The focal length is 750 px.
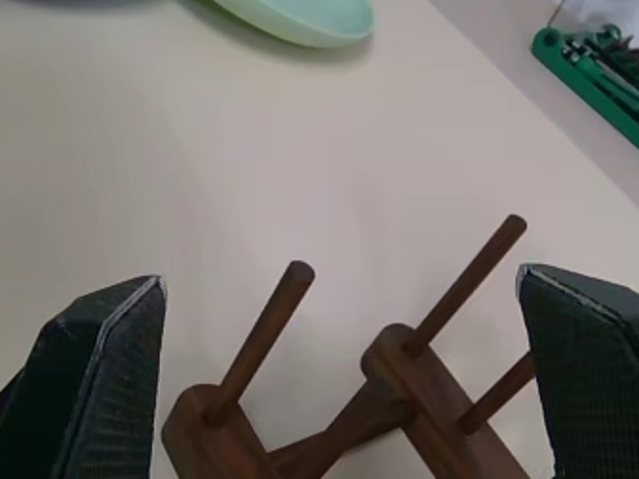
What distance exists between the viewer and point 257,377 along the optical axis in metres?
0.288

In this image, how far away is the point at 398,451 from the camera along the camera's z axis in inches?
11.33

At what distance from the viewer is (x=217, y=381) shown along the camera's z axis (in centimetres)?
27.9

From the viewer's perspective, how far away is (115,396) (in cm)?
7.5

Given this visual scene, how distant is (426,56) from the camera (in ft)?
1.797

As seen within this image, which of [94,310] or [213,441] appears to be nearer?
[94,310]

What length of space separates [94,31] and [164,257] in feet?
0.505

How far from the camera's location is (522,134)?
52.6cm

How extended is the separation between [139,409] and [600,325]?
0.167 feet

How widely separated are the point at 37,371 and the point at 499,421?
0.277 meters

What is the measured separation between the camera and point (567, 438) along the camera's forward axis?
0.290ft

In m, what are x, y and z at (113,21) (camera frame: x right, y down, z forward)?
(-0.112, -0.118, 0.404)

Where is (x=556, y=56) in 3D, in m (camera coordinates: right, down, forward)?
(0.191, -0.148, 0.624)

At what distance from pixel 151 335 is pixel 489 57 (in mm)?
544

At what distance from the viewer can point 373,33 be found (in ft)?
1.753

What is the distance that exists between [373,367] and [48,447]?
0.814ft

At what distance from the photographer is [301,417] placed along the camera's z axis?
0.284m

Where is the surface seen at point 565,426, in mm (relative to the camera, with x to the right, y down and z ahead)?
(29, 22, 89)

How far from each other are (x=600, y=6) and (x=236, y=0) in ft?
1.291
